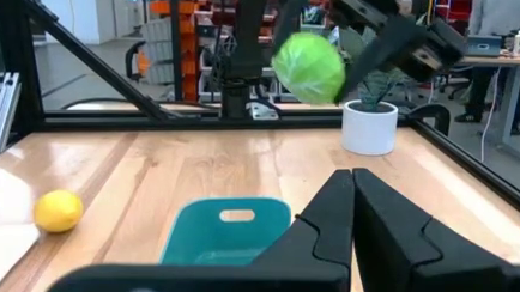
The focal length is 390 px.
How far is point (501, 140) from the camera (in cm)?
302.1
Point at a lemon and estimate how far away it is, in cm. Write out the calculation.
Location: (59, 207)
Opposite edges: (58, 190), (58, 231)
Size in the image = 231 - 190 = 41 px
Physical size ≈ 4.2 cm
Distance from the camera = focal length · physical size / size in the image = 390 · 4.2 / 41 = 40.0 cm
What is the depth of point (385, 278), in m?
0.07
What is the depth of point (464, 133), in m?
3.31
